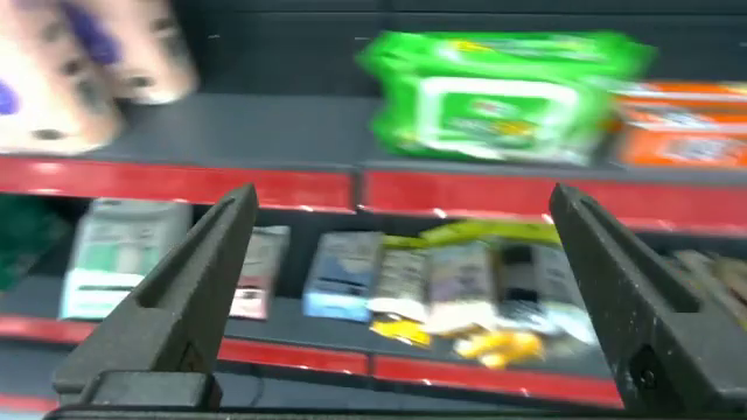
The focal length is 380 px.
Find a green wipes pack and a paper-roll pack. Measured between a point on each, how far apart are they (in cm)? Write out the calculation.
Green wipes pack: at (498, 97), depth ~ 30.3 cm
Paper-roll pack: at (128, 30), depth ~ 41.9 cm
Offset across the image ~ 38.2 cm
Depth offset = 41.9 - 30.3 = 11.6 cm
Straight-line distance = sqrt(offset across the image**2 + depth offset**2) = sqrt(38.2**2 + 11.6**2) = 39.9 cm
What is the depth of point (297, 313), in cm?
71.9
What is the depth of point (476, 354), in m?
0.627
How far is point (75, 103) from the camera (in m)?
0.383
